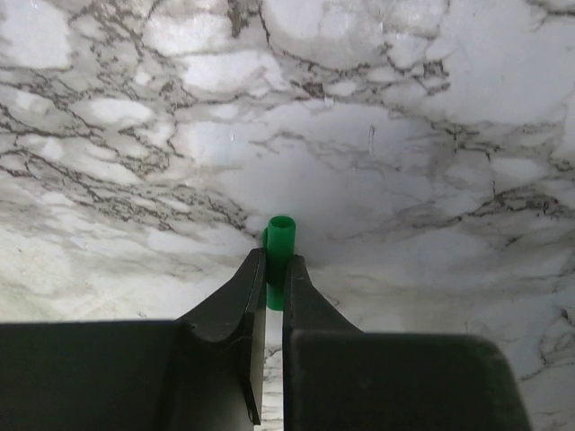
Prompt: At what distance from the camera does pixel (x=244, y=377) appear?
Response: About 7.0 cm from the camera.

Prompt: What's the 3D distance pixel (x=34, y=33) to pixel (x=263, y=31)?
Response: Approximately 7.1 cm.

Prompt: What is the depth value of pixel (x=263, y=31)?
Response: About 11.2 cm.

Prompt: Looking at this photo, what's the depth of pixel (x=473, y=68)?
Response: Around 12.1 cm.

